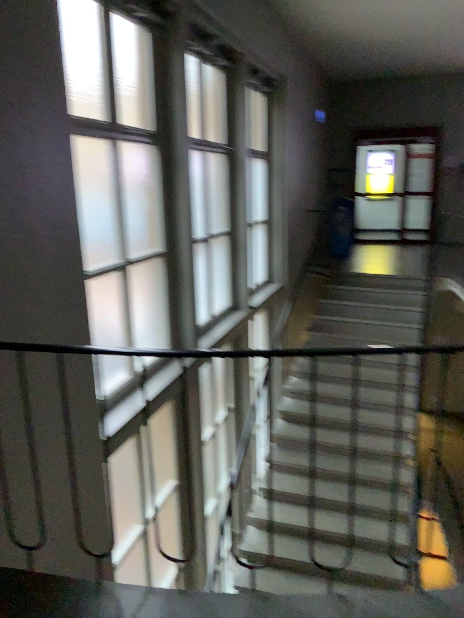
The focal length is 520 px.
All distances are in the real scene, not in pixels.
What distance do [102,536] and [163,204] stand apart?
2449 millimetres

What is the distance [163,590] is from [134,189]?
9.27 ft

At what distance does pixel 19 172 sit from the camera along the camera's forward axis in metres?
2.18

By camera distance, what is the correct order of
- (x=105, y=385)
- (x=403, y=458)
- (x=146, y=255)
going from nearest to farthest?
(x=403, y=458) < (x=105, y=385) < (x=146, y=255)

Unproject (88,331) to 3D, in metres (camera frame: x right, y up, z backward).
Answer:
(-0.80, -0.13, -2.90)

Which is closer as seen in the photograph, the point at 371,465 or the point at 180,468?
the point at 371,465

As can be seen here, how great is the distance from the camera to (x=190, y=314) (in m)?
4.35

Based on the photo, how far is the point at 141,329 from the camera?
4.36 metres

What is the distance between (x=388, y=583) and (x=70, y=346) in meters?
1.45

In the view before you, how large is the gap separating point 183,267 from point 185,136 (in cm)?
103

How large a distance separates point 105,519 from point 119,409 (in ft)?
2.26

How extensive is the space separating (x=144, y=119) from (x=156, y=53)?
0.51 meters

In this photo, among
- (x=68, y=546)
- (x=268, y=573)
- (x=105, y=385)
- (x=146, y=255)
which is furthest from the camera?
(x=146, y=255)

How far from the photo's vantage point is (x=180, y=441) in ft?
14.8

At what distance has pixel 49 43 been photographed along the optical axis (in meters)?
2.32

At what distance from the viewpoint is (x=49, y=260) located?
2406 millimetres

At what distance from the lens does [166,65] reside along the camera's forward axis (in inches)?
153

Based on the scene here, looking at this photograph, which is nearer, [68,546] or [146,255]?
[68,546]

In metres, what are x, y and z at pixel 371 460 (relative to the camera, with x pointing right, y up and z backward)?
(0.48, -0.53, -1.81)

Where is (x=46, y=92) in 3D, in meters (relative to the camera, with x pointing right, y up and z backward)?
(-0.83, 0.97, -2.32)

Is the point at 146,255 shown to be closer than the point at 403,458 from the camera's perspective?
No

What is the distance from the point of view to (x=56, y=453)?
253 centimetres

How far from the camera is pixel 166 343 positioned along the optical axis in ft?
14.6
